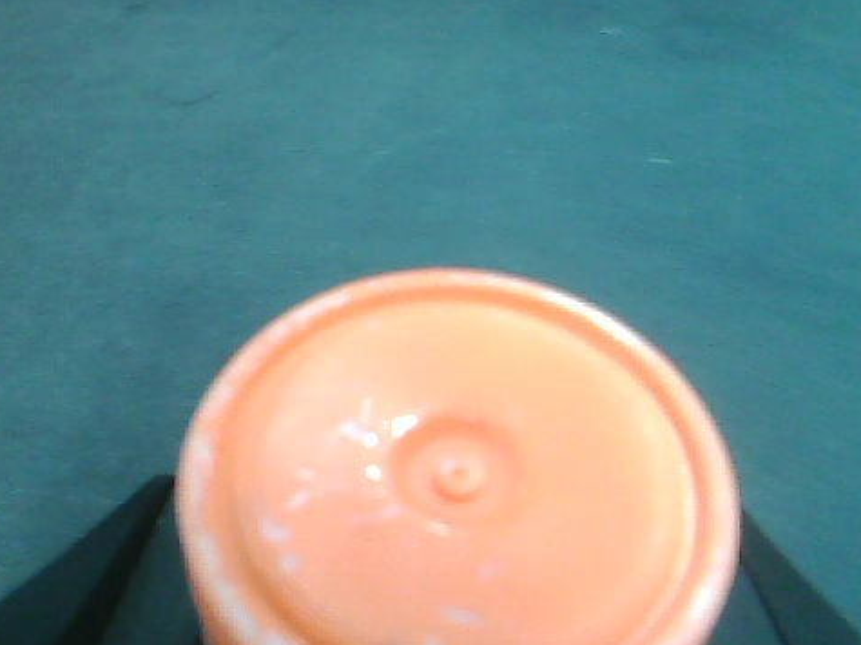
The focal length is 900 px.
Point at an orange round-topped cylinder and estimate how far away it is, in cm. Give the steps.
Location: (459, 497)
Edge pixels: (178, 509), (736, 509)
Size in the image = 736 - 178 = 558 px
True size ≈ 5.0 cm
Distance = focal length × true size / size in the image = 900 × 5.0 / 558 = 8.1 cm
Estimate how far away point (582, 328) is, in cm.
9.3
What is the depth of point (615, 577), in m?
0.08
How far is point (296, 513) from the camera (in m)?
0.08
